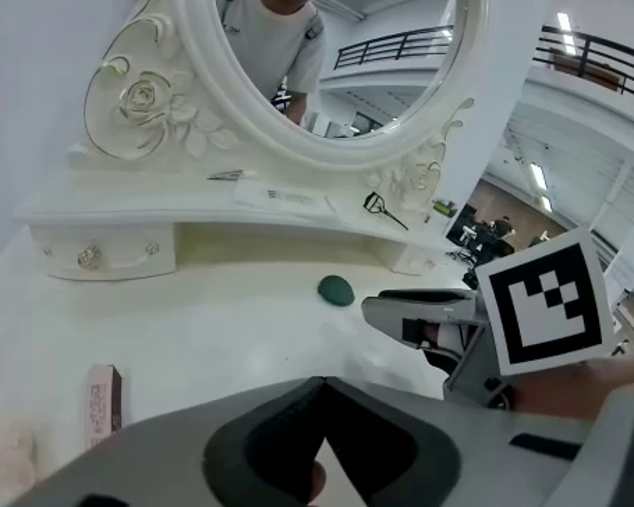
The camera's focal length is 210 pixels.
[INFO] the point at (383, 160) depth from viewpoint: 37 centimetres
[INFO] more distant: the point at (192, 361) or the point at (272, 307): the point at (272, 307)
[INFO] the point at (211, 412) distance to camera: 6 centimetres
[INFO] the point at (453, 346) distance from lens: 12 centimetres
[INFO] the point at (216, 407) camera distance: 7 centimetres
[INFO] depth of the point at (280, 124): 27 centimetres
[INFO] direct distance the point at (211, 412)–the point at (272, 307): 18 centimetres
